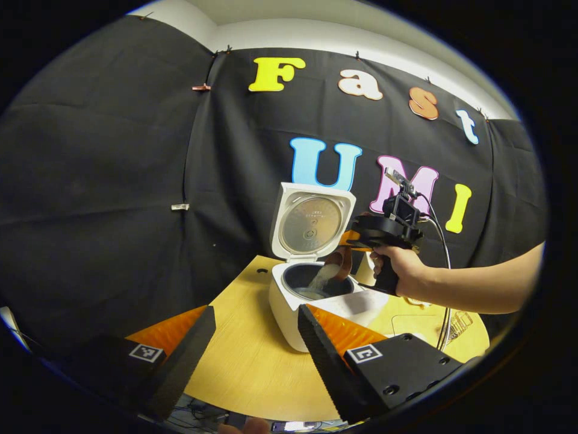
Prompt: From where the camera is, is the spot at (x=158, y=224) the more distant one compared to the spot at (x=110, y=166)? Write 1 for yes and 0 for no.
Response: 1

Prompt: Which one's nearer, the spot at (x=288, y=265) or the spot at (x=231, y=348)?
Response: The spot at (x=231, y=348).

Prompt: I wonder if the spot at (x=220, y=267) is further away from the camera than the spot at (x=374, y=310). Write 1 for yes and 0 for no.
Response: 1

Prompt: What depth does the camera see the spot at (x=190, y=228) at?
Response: 87.9 cm.

